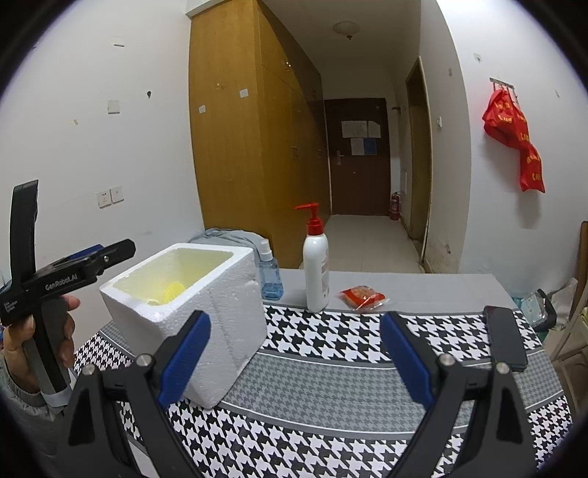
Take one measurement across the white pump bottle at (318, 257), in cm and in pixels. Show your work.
True span ≈ 4.7 cm
Opposite edges: (302, 259), (328, 256)
Span in the image = √((328 − 302)² + (259 − 256)²) = 26 px
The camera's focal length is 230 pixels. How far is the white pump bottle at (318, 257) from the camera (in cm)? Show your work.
Depth = focal length × true span ÷ span in the image = 230 × 4.7 ÷ 26 = 41.6 cm
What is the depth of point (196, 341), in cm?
9.1
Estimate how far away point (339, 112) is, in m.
3.20
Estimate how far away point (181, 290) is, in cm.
32.5
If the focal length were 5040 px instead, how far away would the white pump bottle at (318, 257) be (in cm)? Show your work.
Depth = focal length × true span ÷ span in the image = 5040 × 4.7 ÷ 26 = 911.1 cm
